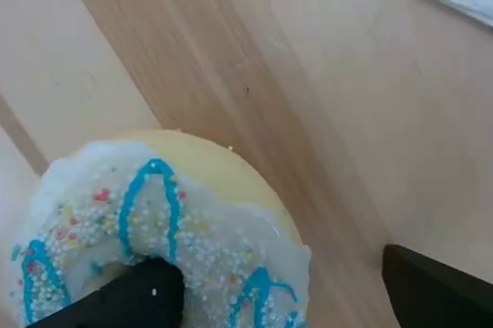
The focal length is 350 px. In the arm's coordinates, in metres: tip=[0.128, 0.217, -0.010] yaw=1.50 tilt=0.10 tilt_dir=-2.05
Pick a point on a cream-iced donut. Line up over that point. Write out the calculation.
Cream-iced donut: at (153, 194)
Spot straight below the gripper: (282, 259)
Error right in the picture: about -0.029 m
Error up in the picture: about 0.028 m
Picture right, in the arm's axes = (cos(yaw), sin(yaw)) = (cos(1.50), sin(1.50)) = (0.071, 0.997)
Picture up, in the arm's axes = (-sin(yaw), cos(yaw)) = (-0.997, 0.071)
Move = error right * picture right + error up * picture up = -0.029 * (0.071, 0.997) + 0.028 * (-0.997, 0.071) = (-0.030, -0.027) m
Goal = tip + move = (0.128, 0.217) + (-0.030, -0.027) = (0.098, 0.190) m
Length of the move = sqrt((-0.030)^2 + (-0.027)^2) = 0.040 m
Lined up before moving (within 0.02 m)? 0.040 >= 0.02, so no
